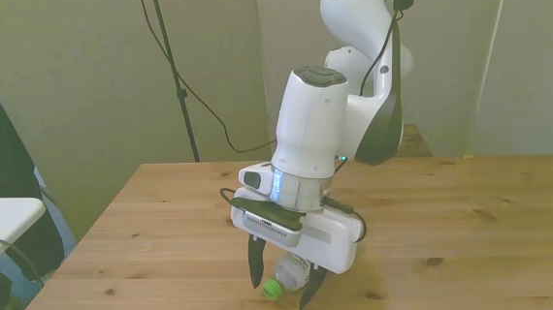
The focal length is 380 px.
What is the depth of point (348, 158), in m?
0.571
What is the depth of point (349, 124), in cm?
53.3
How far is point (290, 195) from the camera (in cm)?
49.2
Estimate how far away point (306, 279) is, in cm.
55.2
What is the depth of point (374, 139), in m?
0.531
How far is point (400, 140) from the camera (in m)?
0.551
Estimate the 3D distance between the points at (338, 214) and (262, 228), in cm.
12.3
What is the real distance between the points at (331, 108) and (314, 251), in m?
0.196
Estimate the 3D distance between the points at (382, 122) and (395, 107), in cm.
3.5
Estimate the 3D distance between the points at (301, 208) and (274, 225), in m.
0.070
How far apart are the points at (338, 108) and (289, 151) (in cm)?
8.1
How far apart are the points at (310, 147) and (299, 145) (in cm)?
1.5
